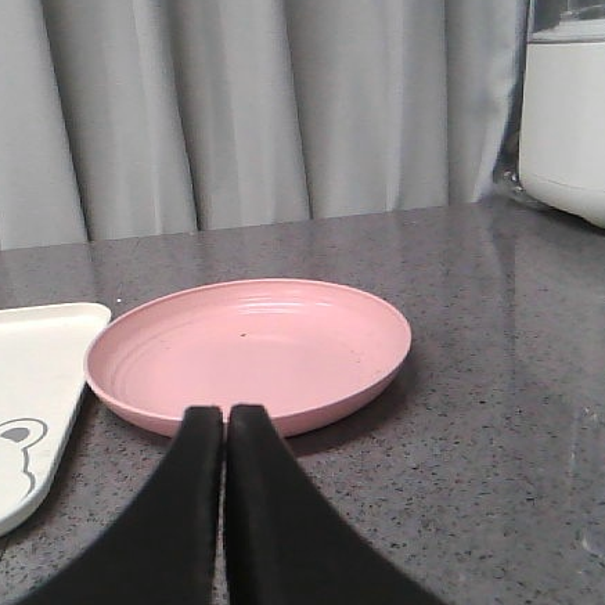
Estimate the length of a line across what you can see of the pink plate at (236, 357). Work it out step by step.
Actual size ≈ 19.2 cm
Endpoints: (86, 357), (406, 357)
Size in pixels = 406 − 86 = 320 px
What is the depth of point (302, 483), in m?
0.090
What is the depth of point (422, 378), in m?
0.411
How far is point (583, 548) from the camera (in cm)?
27.2
